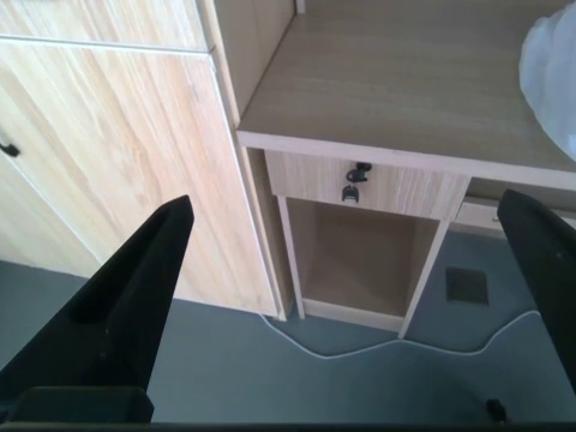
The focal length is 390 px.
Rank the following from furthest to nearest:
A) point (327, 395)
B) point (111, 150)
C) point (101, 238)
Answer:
point (327, 395) → point (101, 238) → point (111, 150)

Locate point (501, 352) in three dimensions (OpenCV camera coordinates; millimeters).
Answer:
(561, 360, 1014)

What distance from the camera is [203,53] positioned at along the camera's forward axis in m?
0.465

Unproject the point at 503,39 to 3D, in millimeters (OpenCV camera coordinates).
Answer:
(357, -293, 645)

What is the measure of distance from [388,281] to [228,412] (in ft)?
1.688

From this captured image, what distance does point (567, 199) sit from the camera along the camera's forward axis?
54.2 centimetres

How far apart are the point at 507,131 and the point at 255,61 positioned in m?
0.359

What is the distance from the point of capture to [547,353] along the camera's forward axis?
1005 millimetres

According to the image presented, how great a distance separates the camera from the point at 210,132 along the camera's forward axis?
56.1 centimetres

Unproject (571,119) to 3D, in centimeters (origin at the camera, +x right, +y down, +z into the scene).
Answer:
(31.9, -10.9, 43.2)

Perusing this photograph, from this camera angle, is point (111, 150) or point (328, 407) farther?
point (328, 407)

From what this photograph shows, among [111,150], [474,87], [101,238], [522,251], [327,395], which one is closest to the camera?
[522,251]

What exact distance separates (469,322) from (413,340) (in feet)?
0.560

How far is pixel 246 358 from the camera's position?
1052 mm

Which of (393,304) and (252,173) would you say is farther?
(393,304)

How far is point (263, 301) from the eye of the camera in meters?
0.972

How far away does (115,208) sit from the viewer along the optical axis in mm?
779

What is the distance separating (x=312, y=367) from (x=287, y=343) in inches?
3.69

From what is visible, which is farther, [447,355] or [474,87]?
[447,355]

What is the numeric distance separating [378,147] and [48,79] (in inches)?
17.87

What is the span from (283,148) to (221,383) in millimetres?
722

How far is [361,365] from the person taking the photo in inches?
40.18

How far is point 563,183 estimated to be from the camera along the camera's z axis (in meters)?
0.471
